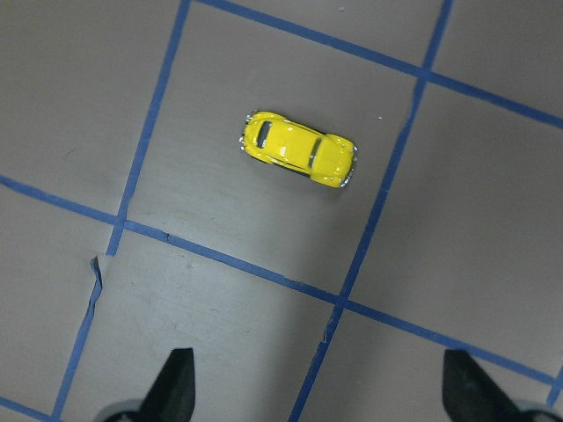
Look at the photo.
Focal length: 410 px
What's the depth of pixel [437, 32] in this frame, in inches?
14.9 in

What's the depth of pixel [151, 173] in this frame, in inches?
15.9 in

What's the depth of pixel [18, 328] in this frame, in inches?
16.8 in

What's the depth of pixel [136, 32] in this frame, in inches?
15.3 in

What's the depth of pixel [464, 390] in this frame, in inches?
5.0 in

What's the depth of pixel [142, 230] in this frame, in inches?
16.2 in

